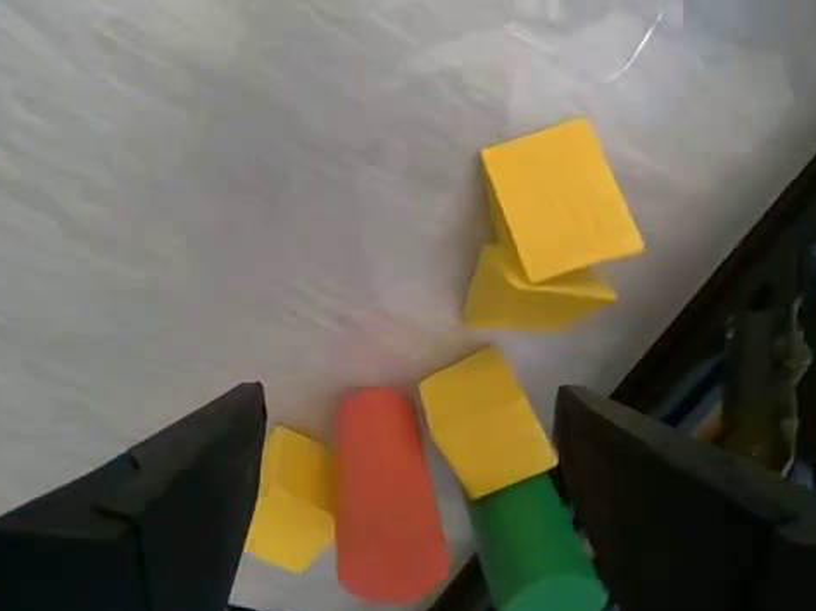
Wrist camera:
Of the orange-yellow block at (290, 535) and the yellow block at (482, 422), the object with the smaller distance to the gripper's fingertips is the yellow block.
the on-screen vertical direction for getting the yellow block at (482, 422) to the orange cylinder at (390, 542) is down
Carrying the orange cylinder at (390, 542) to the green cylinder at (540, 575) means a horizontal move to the right in the frame.
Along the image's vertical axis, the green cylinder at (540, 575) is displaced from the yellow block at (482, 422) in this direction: down.
